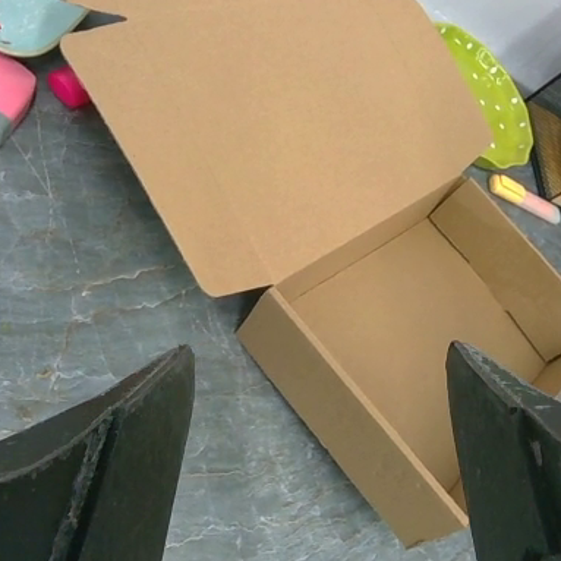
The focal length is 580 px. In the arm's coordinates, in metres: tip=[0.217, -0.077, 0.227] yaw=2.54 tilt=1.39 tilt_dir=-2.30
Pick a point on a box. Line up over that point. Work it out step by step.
Box: at (293, 116)
Spot straight below the gripper: (93, 469)
Offset right in the picture ≈ 0.070 m
Offset up in the picture ≈ 0.228 m
Picture right, in the arm's axes = (cos(yaw), sin(yaw)) = (cos(2.54), sin(2.54)) = (-0.824, 0.566)
Picture up, in the arm's axes = (-sin(yaw), cos(yaw)) = (-0.566, -0.824)
Move = offset right · picture right + offset up · picture up = 0.070 · (-0.824, 0.566) + 0.228 · (-0.566, -0.824) = (-0.187, -0.148) m
Goal = tip + move = (0.217, -0.077) + (-0.187, -0.148) = (0.030, -0.225) m
Distance to move = √((-0.187)² + (-0.148)²) = 0.238 m
Lined up already (within 0.02 m)? 0.238 ≥ 0.02, so no
